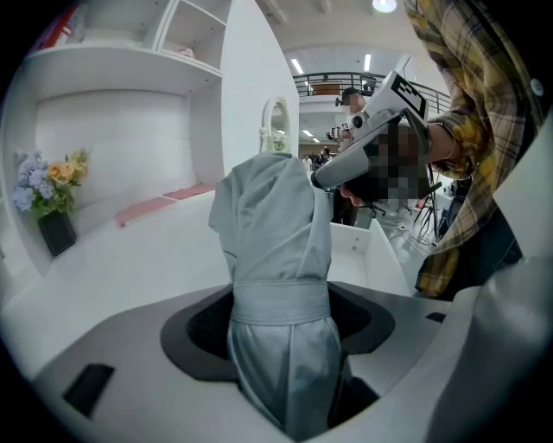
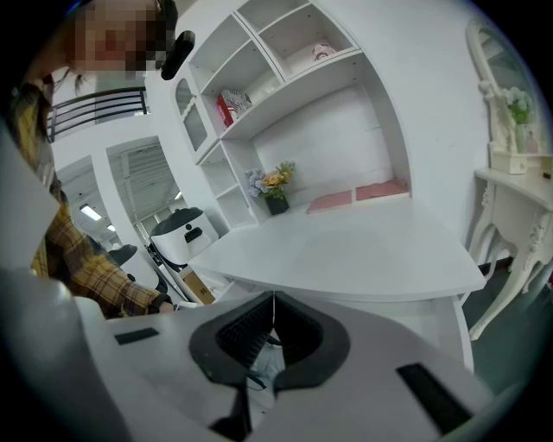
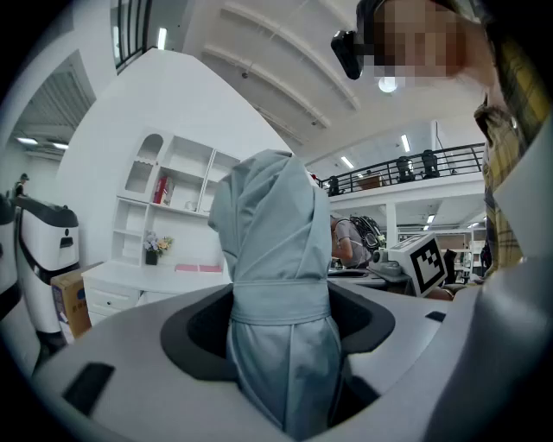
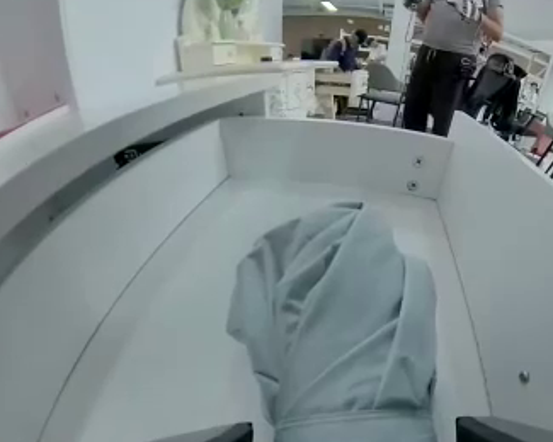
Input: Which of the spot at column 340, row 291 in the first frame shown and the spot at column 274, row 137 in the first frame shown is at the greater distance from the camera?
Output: the spot at column 274, row 137 in the first frame shown
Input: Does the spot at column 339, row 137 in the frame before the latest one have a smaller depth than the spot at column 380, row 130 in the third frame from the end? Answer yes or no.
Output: no
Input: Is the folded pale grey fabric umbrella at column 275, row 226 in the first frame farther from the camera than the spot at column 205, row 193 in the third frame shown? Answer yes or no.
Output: no
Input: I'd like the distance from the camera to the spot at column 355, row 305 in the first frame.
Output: 6.7 centimeters
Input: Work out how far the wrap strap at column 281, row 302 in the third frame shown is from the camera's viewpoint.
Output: 8.0 centimeters
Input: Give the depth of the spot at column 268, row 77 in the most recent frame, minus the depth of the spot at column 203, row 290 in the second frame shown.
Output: -46.5 centimeters
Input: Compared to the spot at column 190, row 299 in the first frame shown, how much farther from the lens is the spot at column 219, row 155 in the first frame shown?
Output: 42.7 centimeters
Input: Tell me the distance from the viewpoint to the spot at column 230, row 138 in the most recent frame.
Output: 35.5 centimeters
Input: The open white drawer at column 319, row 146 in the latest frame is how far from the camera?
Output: 32.5 centimeters
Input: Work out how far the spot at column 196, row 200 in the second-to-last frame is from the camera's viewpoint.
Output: 115.6 centimeters
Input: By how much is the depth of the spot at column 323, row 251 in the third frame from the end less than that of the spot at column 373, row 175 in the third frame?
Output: 322.2 centimeters
